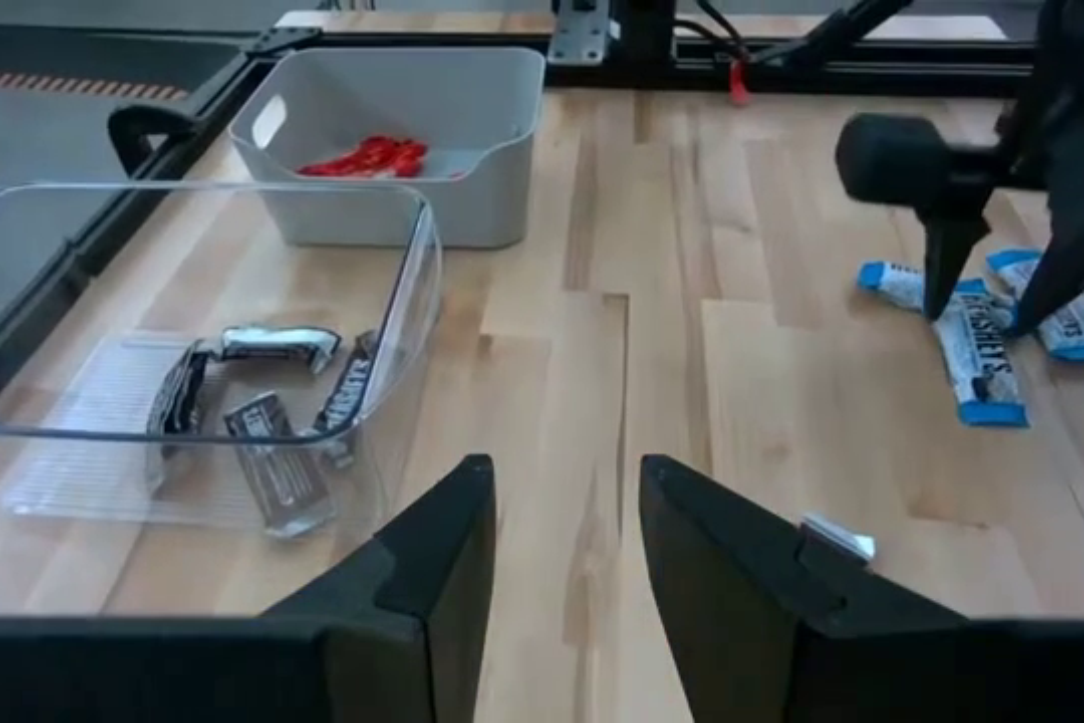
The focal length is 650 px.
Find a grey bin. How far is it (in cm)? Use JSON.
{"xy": [444, 97], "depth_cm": 49.1}
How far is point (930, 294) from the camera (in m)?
0.345
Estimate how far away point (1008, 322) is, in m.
0.361
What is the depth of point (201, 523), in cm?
31.1
